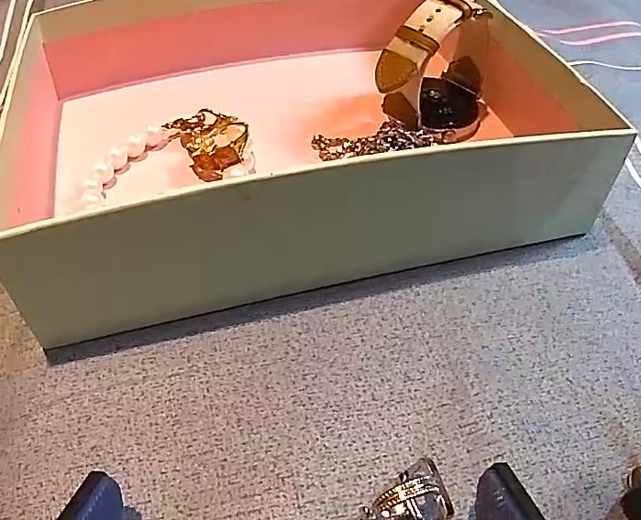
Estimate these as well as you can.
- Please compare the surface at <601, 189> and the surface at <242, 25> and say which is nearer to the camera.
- the surface at <601, 189>
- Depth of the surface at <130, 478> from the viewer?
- 130 mm
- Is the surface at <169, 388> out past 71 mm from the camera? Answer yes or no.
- yes
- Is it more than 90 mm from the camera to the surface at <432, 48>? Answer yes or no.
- yes
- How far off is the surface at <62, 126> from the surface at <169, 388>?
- 148 mm
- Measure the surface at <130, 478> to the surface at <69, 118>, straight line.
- 175 mm
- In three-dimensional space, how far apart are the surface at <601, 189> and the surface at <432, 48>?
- 80 mm
